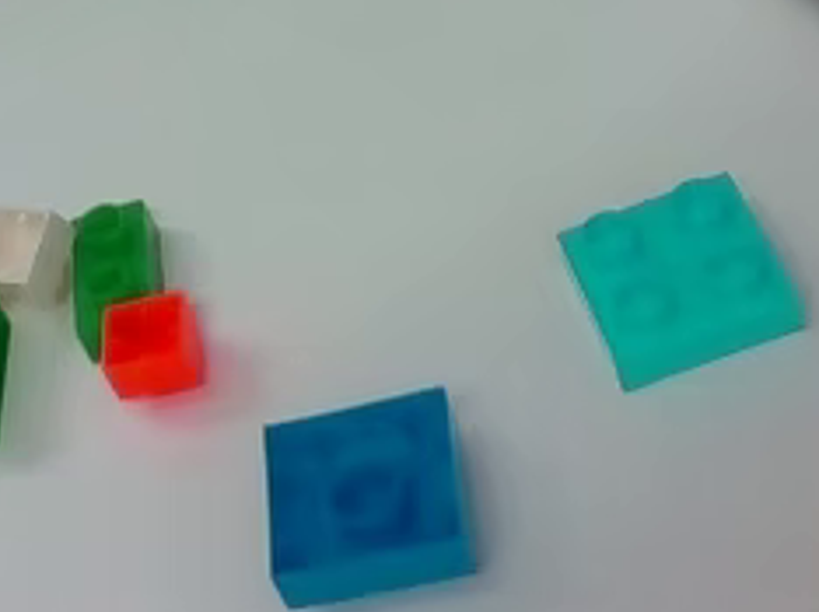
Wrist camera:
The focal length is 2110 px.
Find the distance between the teal block near (687, 288) and the camera.
a. 234 mm
b. 358 mm

b

What depth does the camera see the red block near (152, 340) at?
a. 558 mm
b. 195 mm
c. 393 mm
d. 276 mm

c

The teal block near (687, 288) width?
a. 45 mm
b. 65 mm
c. 31 mm

c

How much jaw opening does the red block near (152, 340) require? In millimeters, please.

18 mm.

how far between the teal block near (687, 288) and the red block near (152, 340)
a. 458 mm
b. 212 mm
c. 98 mm

c

